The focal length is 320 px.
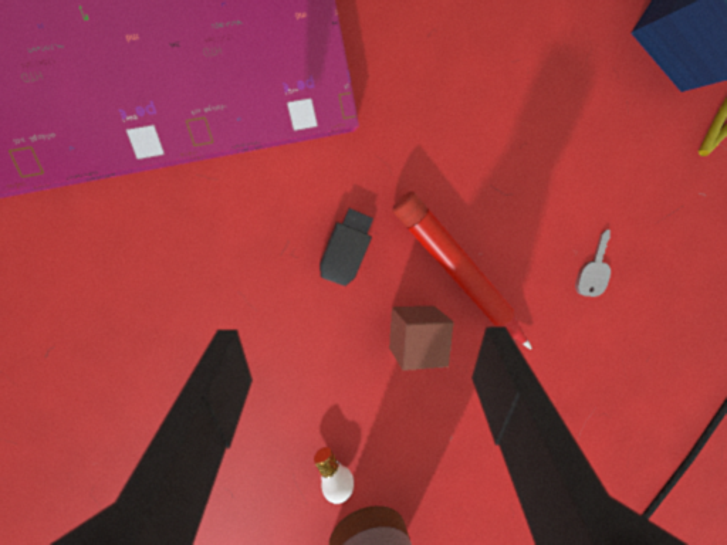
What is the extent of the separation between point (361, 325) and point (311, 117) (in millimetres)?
112

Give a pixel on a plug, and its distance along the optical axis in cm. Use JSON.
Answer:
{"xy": [345, 249], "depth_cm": 16.4}

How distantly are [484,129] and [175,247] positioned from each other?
0.17 metres

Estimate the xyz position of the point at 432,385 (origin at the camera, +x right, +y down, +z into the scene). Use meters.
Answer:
(0.045, 0.073, 0.206)

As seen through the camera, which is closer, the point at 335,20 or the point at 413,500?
the point at 335,20

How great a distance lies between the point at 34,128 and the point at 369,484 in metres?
0.26

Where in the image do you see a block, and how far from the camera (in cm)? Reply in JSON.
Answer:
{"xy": [421, 337], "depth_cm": 16.5}

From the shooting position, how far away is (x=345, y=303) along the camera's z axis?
0.18 metres

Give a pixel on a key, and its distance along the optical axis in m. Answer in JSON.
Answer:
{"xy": [594, 271], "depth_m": 0.207}

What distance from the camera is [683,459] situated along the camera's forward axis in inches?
11.04

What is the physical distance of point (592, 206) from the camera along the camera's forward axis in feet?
0.65

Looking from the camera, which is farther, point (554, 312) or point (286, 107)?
point (554, 312)

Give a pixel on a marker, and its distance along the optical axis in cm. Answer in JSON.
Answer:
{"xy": [456, 263], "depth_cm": 17.2}

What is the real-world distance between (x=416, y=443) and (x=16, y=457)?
0.727ft

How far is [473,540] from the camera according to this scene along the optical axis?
0.25 meters

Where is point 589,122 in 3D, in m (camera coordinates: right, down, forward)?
(0.132, -0.087, 0.184)

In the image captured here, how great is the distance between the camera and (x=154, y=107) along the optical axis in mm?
128

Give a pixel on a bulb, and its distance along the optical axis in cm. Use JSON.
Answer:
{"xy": [332, 476], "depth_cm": 18.8}

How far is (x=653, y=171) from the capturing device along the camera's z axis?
202 mm

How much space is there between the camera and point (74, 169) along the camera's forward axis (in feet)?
0.42

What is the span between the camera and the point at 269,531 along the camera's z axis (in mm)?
207
